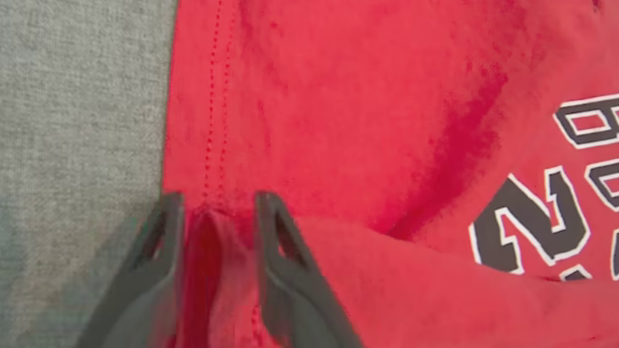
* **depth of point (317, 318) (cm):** 7.2
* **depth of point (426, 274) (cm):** 14.8
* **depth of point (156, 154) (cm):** 11.4
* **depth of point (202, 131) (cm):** 12.1
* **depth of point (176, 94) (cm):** 11.9
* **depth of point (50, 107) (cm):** 9.8
